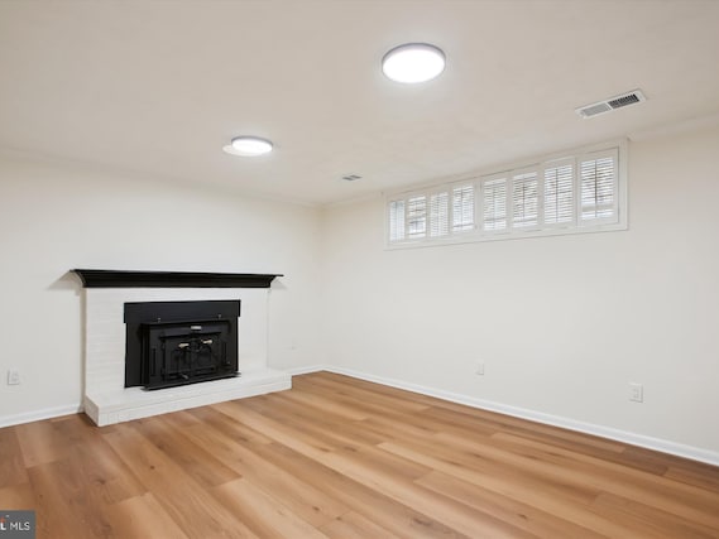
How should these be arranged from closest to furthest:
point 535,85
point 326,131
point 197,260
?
point 535,85 → point 326,131 → point 197,260

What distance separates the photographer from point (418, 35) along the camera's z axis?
1.96 metres

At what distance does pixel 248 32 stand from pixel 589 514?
293 cm

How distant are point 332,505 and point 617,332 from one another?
8.22 ft

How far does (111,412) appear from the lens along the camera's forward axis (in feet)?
11.6

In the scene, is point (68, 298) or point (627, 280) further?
point (68, 298)

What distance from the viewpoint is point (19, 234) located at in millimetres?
3629

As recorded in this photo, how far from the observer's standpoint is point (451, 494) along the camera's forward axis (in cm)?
242

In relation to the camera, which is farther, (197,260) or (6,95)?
(197,260)

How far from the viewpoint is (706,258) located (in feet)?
9.63

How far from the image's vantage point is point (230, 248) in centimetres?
506

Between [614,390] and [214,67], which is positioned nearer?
[214,67]

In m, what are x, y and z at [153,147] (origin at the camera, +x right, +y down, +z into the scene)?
(-1.73, -1.03, 3.51)

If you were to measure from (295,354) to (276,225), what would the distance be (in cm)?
174

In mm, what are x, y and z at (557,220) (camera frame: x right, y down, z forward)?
(1714, -428, 3686)

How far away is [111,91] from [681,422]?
4.35m

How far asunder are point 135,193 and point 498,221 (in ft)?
12.0

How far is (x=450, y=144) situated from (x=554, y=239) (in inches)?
48.6

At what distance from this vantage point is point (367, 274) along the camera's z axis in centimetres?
539

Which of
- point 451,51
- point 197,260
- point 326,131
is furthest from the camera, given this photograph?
point 197,260

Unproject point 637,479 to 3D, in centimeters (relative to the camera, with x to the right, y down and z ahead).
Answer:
(171, 129, 264)

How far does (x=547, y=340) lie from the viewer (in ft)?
12.2

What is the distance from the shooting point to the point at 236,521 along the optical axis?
6.91ft
